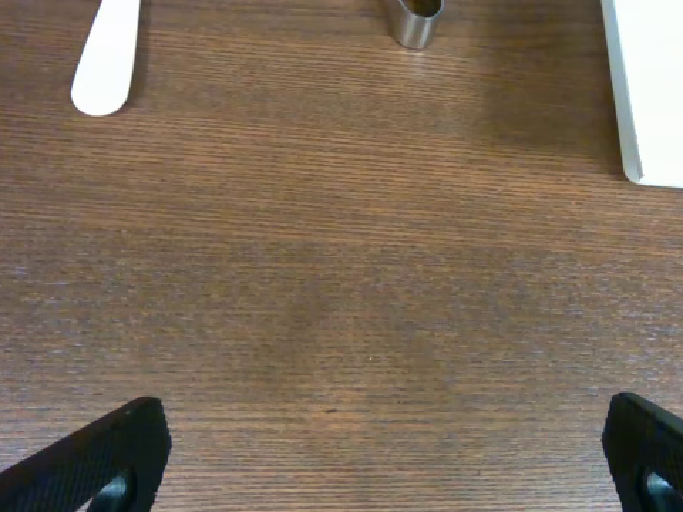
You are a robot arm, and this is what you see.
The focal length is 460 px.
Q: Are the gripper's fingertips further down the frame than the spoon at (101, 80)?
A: Yes.
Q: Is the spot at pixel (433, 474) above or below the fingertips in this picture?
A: Below.
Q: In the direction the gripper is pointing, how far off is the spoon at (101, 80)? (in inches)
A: Approximately 5.3 in.
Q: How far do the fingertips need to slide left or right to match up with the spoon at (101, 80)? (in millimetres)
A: 120 mm left.
